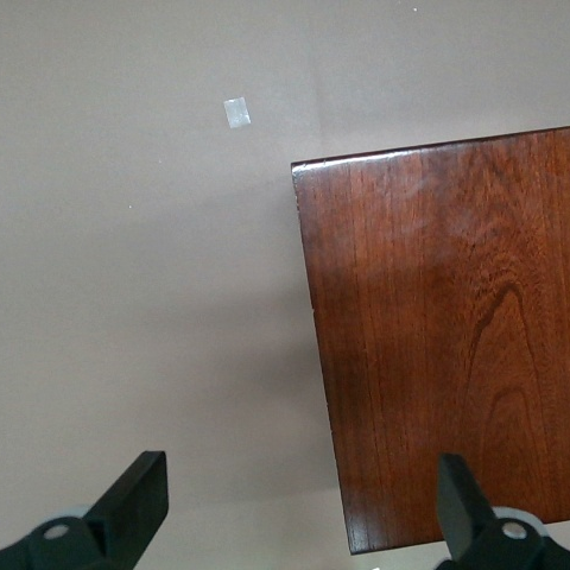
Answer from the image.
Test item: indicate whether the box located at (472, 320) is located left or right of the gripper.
Right.
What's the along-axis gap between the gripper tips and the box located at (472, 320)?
206 mm.
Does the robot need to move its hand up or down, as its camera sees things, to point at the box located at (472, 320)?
Up.
